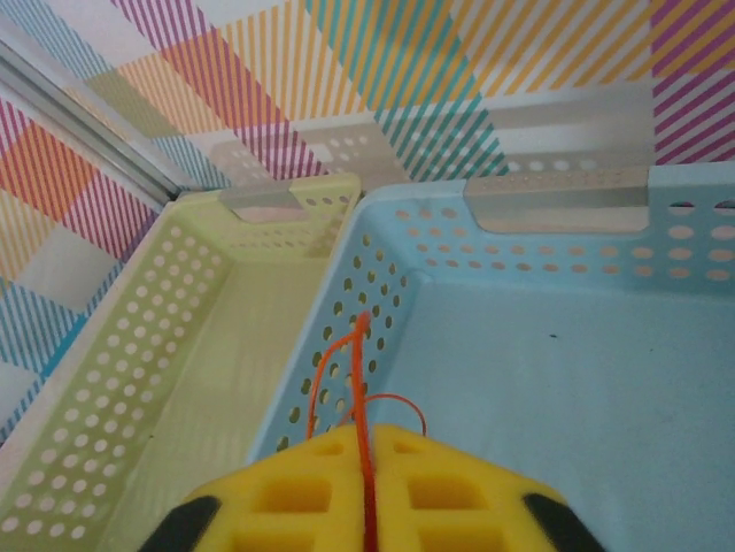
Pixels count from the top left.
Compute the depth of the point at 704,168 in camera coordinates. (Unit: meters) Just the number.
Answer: 0.170
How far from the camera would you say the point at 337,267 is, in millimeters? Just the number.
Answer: 245
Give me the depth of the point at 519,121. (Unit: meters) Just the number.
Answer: 0.270
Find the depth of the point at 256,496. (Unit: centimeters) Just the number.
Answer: 6.6
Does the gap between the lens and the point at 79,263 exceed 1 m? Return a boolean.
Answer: false
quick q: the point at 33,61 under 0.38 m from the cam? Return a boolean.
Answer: false
